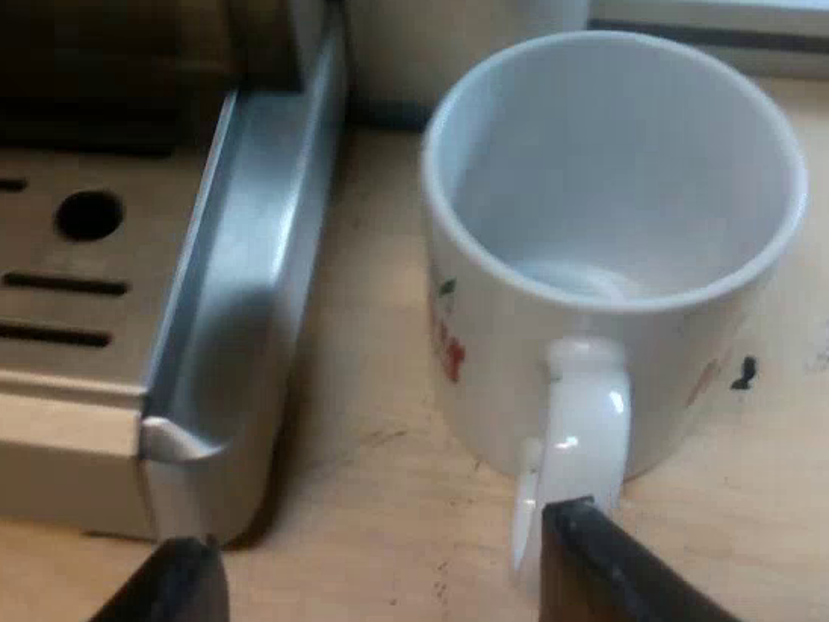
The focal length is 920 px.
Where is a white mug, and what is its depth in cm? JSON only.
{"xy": [602, 227], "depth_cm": 27.3}
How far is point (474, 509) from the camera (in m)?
0.267
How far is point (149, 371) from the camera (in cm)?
22.7
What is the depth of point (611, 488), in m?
0.187
